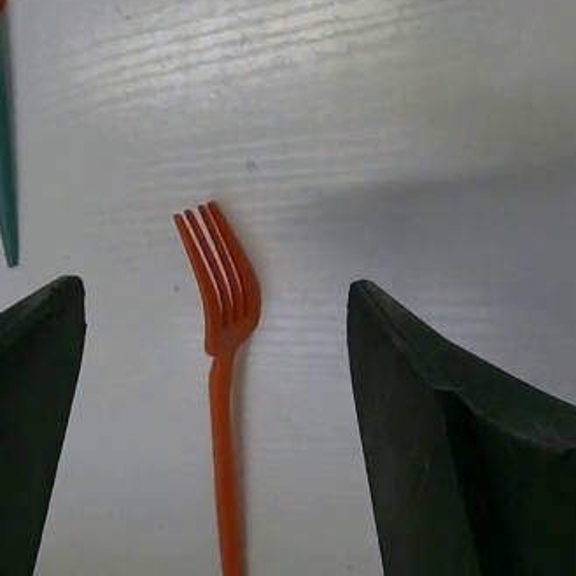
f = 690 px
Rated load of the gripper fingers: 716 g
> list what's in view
An orange fork, part of a slim teal object, two dark gripper fingers and a pale surface.
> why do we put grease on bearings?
Grease cuts friction and wear between the moving parts and helps keep out dirt and moisture.
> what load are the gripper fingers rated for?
716 g
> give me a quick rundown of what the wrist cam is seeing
The camera is looking down at a pale surface with an orange fork lying between two dark gripper fingers. Part of a slim teal object shows at the upper left edge, with a bit of orange at the top corner. A soft shadow falls across the right side.
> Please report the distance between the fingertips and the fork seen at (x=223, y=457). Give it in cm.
Around 10.9 centimeters
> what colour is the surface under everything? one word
White
